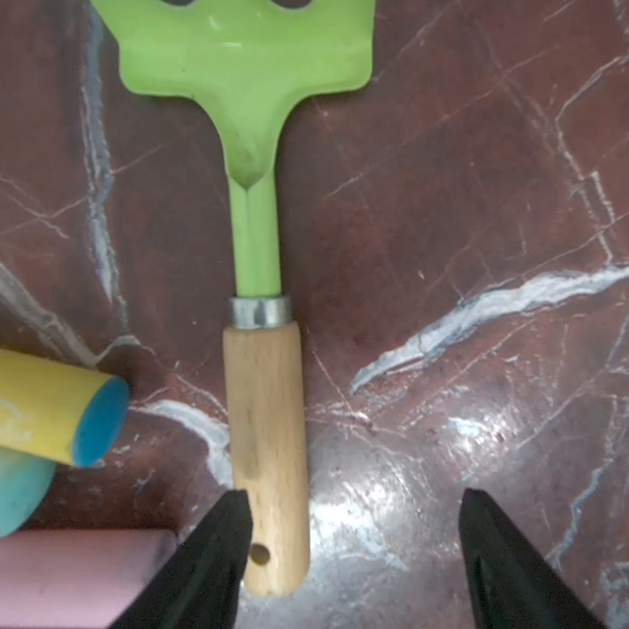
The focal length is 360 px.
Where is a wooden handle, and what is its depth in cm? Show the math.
Pixel: (260, 353)
Endpoints: (261, 329), (278, 595)
Size in the image = sqrt((278 - 261)**2 + (595 - 329)**2) = 267 px
Physical size ~ 7.9 cm
Distance from the camera = focal length * physical size / size in the image = 360 * 7.9 / 267 = 10.7 cm
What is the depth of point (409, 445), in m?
0.134
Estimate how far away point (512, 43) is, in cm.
11.4
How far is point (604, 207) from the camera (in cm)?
12.4
